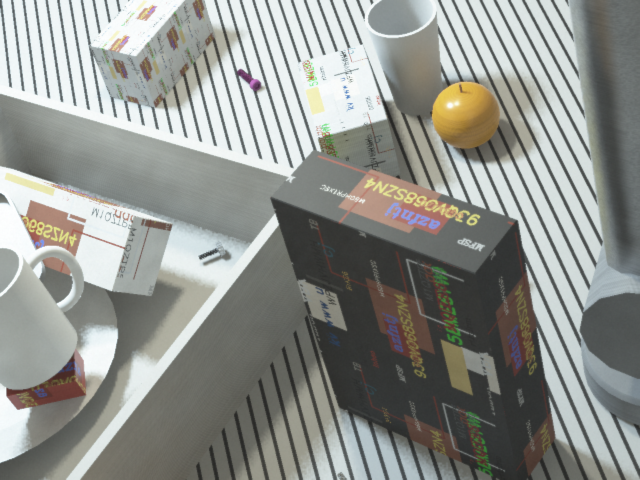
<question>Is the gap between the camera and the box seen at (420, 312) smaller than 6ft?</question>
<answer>yes</answer>
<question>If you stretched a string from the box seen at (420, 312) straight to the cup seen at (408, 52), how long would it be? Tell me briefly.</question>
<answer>About 1.5ft apart.</answer>
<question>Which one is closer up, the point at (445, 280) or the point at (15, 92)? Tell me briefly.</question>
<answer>Looks like the point at (445, 280).</answer>
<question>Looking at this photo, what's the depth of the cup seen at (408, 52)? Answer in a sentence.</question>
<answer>It's about 5.1ft away.</answer>
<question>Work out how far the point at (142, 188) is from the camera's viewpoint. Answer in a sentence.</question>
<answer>The point at (142, 188) sits about 5.2ft away.</answer>
